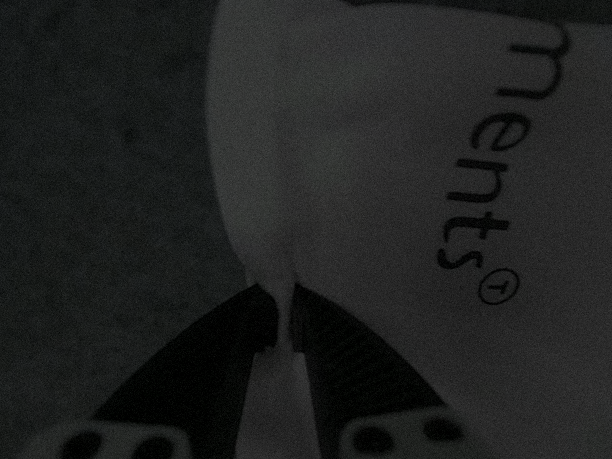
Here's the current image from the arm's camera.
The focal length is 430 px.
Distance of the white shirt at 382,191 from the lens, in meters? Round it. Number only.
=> 0.11
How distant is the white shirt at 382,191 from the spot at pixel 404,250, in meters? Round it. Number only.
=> 0.02
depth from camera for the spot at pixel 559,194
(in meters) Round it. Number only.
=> 0.11
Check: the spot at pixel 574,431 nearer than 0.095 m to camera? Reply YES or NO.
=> NO
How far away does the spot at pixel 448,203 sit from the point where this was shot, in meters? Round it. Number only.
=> 0.11
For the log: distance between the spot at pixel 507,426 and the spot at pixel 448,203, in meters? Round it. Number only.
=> 0.07
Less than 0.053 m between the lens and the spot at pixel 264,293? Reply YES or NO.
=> NO
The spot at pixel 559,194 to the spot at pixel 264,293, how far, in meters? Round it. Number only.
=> 0.08
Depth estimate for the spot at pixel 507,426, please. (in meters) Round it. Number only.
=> 0.13
